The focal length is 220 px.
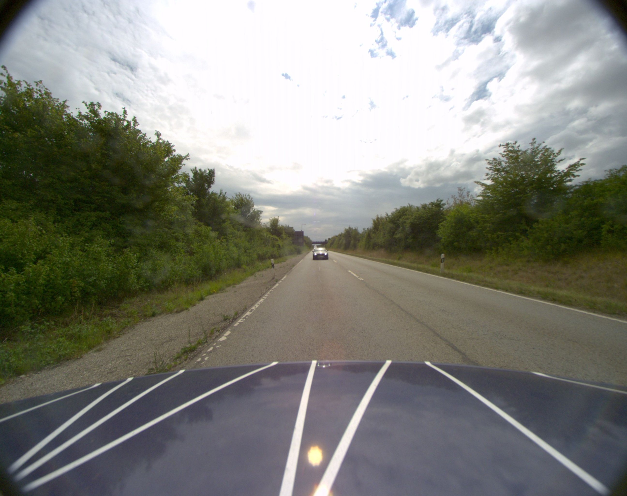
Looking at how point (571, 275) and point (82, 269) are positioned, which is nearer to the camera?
point (82, 269)

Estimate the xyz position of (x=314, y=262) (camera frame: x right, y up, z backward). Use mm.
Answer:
(12, -1270, -22425)

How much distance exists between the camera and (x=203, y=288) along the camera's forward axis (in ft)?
31.9

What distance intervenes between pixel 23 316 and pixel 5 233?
1889 millimetres

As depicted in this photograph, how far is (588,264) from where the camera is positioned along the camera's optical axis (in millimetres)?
8487

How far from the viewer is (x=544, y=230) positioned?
10.3 m

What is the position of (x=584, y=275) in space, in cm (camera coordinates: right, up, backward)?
(993, -93, -811)

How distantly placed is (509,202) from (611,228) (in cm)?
445

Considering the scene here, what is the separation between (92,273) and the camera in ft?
18.5

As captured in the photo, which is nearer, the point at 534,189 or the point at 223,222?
the point at 534,189

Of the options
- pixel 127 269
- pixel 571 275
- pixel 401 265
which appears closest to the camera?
pixel 127 269

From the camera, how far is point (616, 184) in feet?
32.9

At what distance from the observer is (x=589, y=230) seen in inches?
367

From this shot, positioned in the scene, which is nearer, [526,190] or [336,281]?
[336,281]

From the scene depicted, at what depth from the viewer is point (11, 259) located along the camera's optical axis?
4.50 m

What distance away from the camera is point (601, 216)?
31.6 ft

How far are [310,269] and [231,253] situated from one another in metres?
5.52

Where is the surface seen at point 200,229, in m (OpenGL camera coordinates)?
(-7.23, 1.32, -13.91)

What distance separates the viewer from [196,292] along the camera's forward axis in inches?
356

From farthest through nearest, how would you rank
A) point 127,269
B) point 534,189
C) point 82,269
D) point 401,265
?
point 401,265, point 534,189, point 127,269, point 82,269

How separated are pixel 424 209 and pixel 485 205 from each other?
24.7ft

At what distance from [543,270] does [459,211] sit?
25.4 ft

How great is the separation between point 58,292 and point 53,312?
0.45m
